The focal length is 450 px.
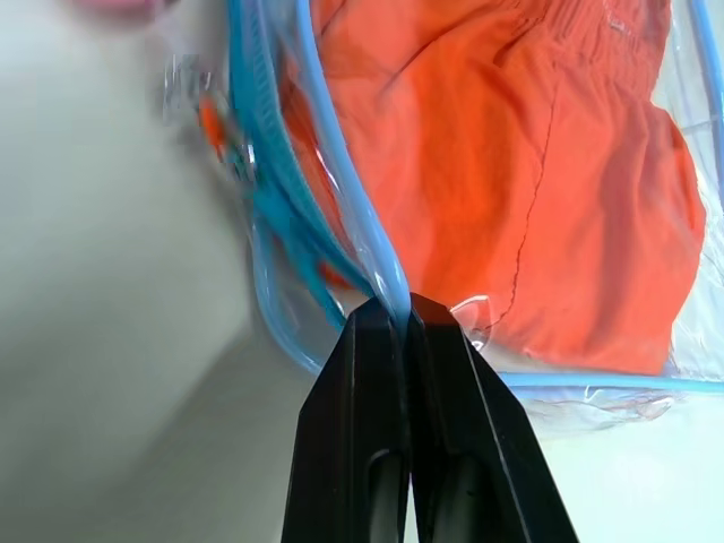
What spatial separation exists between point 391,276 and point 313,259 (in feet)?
0.078

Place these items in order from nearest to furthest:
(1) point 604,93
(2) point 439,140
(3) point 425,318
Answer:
1. (3) point 425,318
2. (2) point 439,140
3. (1) point 604,93

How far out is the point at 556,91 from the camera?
0.536 ft

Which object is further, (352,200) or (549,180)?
(549,180)

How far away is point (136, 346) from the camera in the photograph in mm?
100

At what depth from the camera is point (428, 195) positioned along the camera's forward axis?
132 millimetres

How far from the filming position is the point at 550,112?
0.159 meters

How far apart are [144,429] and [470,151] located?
0.392ft

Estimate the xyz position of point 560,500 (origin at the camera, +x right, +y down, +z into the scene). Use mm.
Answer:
(26, 29, 56)

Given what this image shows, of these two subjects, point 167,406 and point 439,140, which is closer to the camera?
point 167,406

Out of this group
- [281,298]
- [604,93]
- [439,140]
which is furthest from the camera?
[604,93]

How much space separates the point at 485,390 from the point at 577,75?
0.525 ft

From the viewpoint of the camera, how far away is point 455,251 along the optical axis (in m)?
0.129

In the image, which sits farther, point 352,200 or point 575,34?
point 575,34

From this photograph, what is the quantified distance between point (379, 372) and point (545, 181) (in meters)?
0.115

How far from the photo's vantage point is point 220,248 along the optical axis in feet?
0.374

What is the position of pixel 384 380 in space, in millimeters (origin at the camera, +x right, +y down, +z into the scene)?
(4, 16, 66)

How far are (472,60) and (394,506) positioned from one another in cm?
14.5

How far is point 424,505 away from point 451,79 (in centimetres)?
13.1

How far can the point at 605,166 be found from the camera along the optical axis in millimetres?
170

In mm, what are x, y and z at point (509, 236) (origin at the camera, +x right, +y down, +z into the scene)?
(47, -11, 137)

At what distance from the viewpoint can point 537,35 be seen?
16.9 cm

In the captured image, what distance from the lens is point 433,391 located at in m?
0.065
